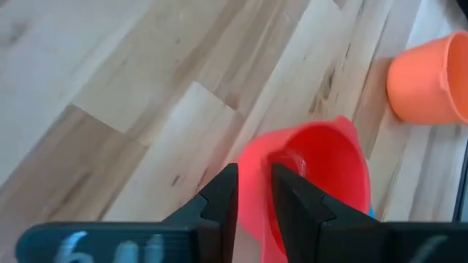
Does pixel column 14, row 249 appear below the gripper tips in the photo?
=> Yes
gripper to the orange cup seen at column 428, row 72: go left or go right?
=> Right
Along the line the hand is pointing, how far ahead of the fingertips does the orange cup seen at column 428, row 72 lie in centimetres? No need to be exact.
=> ~12 centimetres
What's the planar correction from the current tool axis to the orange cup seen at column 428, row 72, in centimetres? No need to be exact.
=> Right: 16 centimetres / up: 4 centimetres
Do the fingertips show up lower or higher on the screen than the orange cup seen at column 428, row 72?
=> Lower
